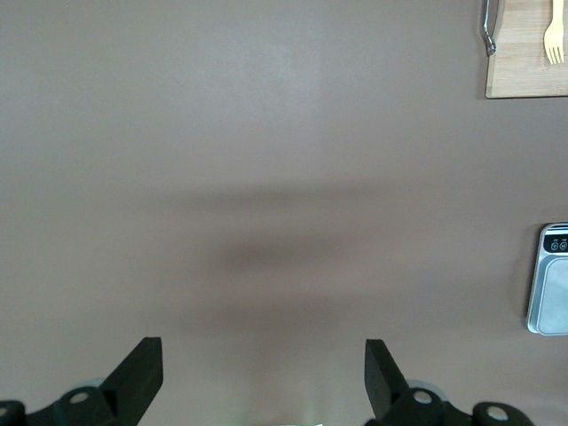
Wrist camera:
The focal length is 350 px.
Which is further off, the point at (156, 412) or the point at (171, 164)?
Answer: I'd go with the point at (156, 412).
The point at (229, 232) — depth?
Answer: The depth is 55.8 centimeters.
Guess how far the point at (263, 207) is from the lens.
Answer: 54.9 centimeters or so.
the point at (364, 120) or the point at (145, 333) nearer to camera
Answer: It looks like the point at (364, 120) is nearer.
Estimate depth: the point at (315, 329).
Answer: Roughly 61.1 centimeters.
